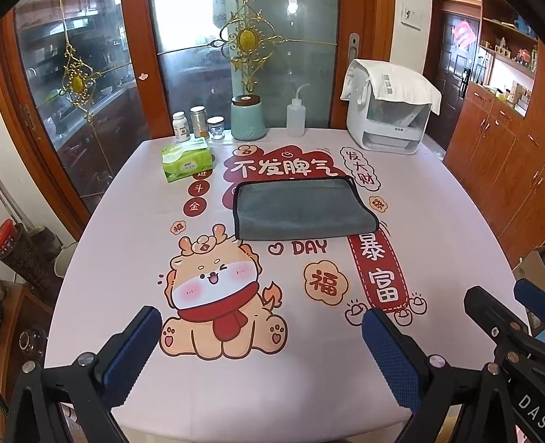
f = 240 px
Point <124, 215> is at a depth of 0.525 meters.
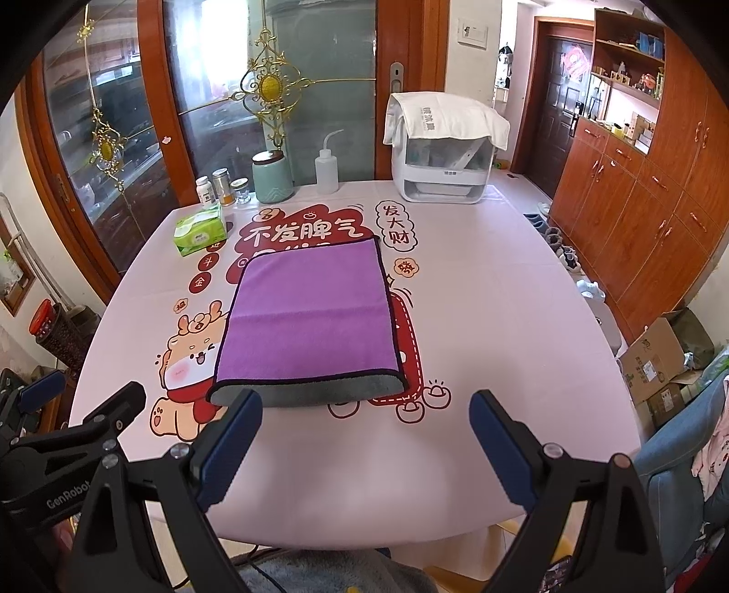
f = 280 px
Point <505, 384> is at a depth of 0.388 meters.
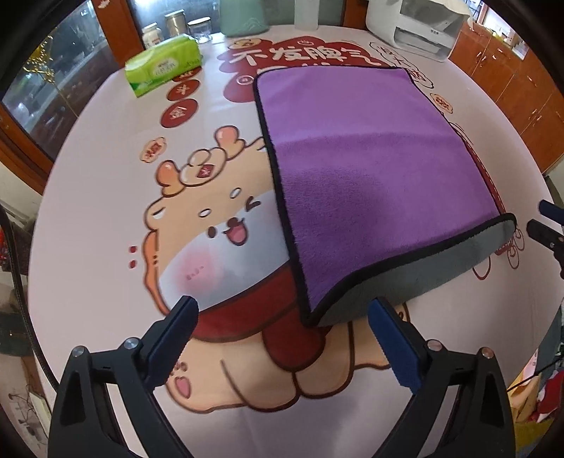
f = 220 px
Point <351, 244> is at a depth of 0.166 meters.
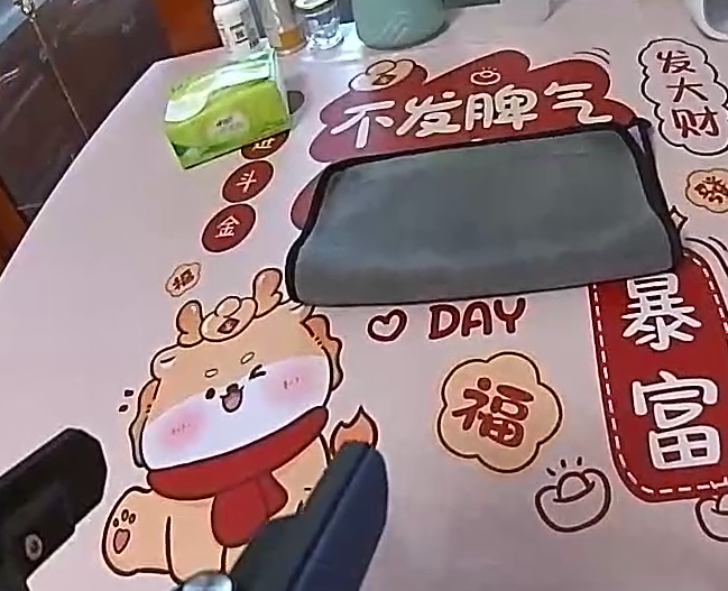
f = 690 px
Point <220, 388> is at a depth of 0.523 meters.
